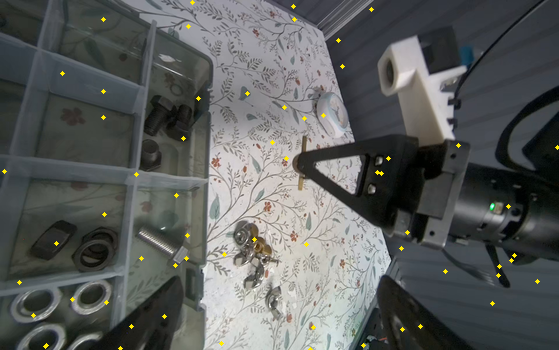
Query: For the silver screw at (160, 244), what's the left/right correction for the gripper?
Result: Left: 11.7 centimeters.
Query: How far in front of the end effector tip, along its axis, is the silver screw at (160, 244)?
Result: 8.7 centimeters.
